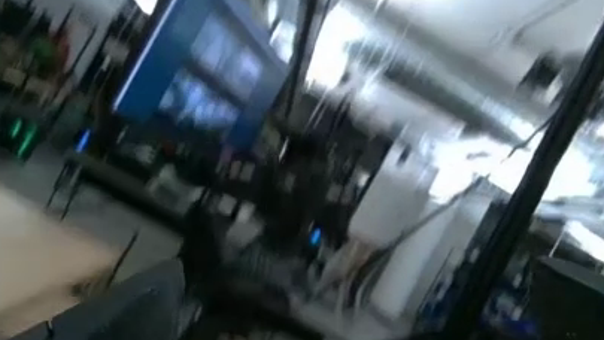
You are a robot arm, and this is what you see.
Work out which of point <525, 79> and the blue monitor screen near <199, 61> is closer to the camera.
the blue monitor screen near <199, 61>
